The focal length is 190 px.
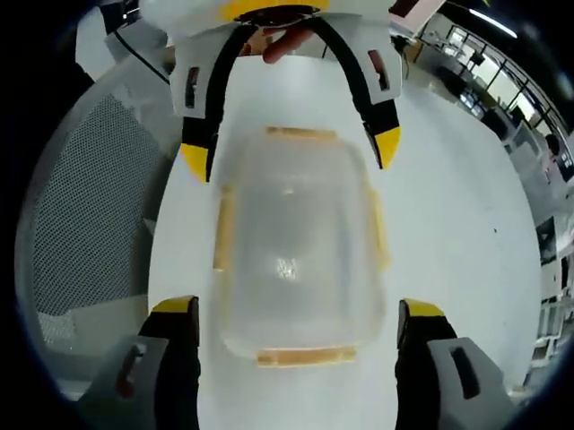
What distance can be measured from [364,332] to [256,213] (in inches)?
6.86

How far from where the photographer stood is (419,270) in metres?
0.191

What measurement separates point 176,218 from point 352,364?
256 mm

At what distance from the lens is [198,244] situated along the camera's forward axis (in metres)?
0.185

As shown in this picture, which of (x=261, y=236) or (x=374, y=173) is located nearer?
(x=261, y=236)

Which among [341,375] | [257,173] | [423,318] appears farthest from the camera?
[257,173]

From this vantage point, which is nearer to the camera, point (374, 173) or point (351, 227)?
point (351, 227)

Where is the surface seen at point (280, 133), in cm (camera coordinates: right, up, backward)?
(-2.0, 12.0, -25.0)

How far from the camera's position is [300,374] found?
0.468 feet

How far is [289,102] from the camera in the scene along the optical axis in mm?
281

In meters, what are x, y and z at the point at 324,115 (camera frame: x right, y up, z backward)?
(0.049, 0.167, -0.274)

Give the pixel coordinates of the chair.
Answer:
(80, 206)

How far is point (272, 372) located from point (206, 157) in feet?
0.663

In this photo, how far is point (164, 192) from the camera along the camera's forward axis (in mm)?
204

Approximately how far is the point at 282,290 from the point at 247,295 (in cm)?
3.6

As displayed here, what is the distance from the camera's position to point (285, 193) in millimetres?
214

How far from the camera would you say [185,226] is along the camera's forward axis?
0.625ft

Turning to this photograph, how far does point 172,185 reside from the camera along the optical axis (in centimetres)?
20.8
